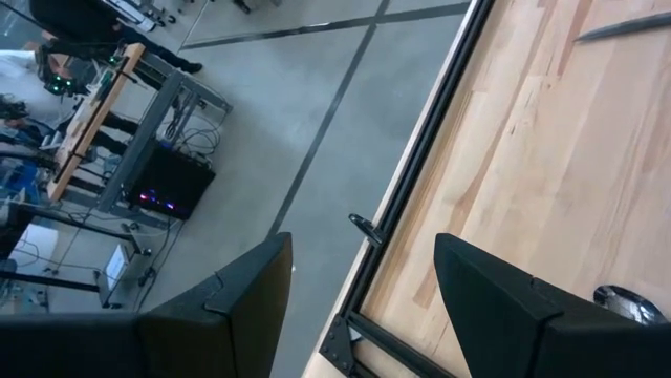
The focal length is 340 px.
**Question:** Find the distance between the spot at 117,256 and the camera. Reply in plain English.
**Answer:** From the lens, the spot at 117,256 is about 285.1 centimetres away.

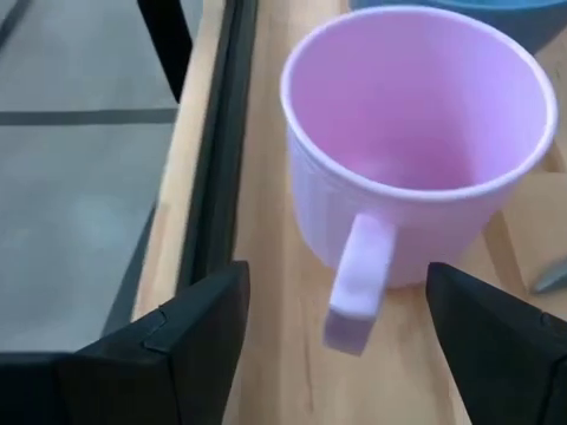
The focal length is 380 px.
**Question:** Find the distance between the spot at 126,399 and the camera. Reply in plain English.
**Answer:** From the lens, the spot at 126,399 is about 4.9 centimetres away.

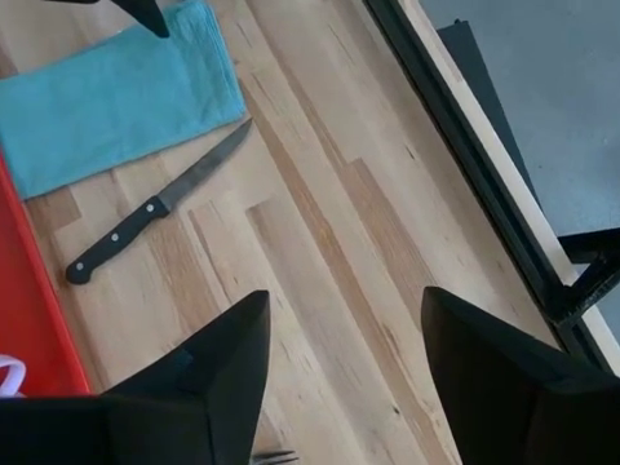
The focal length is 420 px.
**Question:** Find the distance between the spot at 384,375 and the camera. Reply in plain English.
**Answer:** From the lens, the spot at 384,375 is about 34.9 centimetres away.

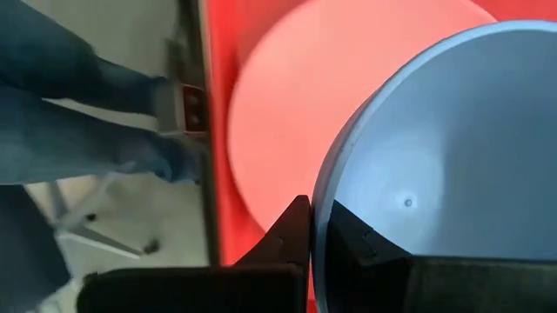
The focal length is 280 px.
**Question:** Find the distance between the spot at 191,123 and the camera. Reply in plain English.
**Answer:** From the lens, the spot at 191,123 is about 24.6 centimetres away.

